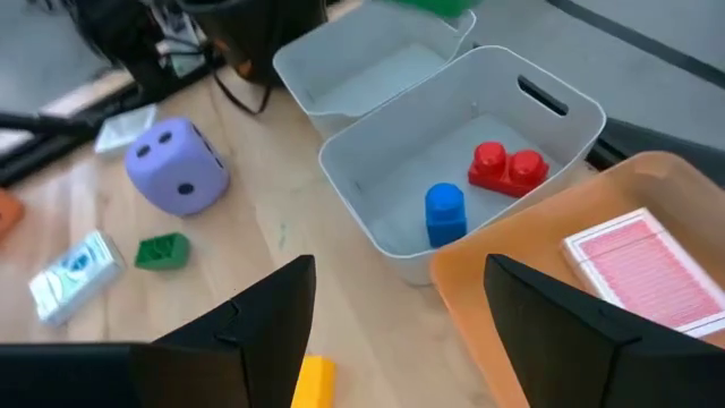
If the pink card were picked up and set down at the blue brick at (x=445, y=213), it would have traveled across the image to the left.
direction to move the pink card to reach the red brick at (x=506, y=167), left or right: left
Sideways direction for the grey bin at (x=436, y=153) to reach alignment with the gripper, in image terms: left.
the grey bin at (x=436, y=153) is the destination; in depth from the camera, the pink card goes farther
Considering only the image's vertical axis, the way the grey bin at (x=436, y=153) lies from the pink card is up.
